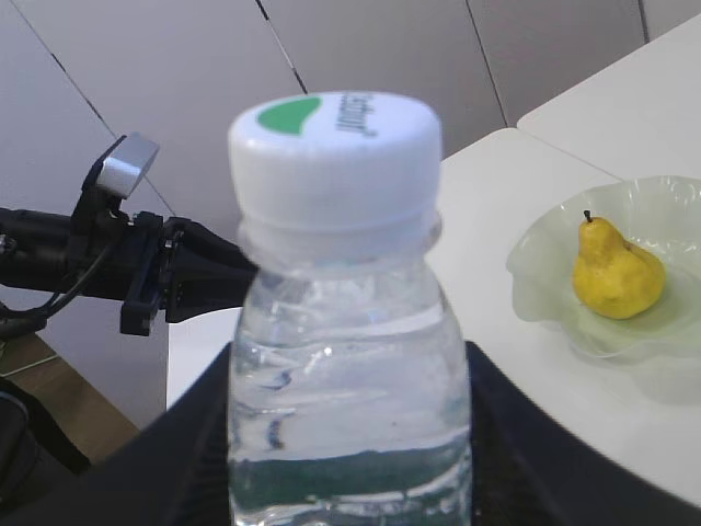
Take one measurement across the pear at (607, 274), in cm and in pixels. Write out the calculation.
True size ≈ 6.8 cm
Edge pixels: (585, 304), (632, 242)
Size in the image = √((632 - 585)² + (304 - 242)²) = 78 px
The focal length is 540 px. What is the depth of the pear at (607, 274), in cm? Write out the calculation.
Distance from the camera = focal length × true size / size in the image = 540 × 6.8 / 78 = 47.1 cm
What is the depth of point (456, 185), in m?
0.809
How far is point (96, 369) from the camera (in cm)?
131.9
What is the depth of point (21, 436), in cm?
51.5
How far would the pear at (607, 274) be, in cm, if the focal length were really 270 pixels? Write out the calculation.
Distance from the camera = focal length × true size / size in the image = 270 × 6.8 / 78 = 23.5 cm
